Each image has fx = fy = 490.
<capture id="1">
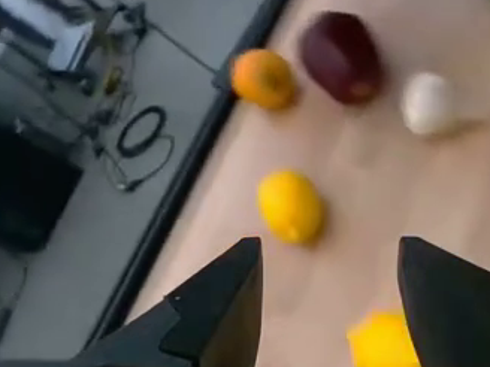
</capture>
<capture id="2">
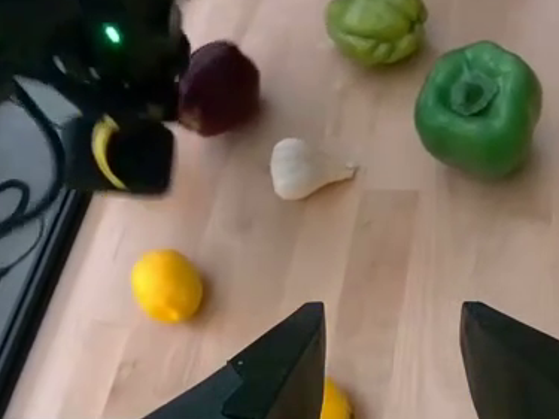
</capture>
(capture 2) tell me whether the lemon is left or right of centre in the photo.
left

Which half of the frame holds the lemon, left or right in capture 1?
right

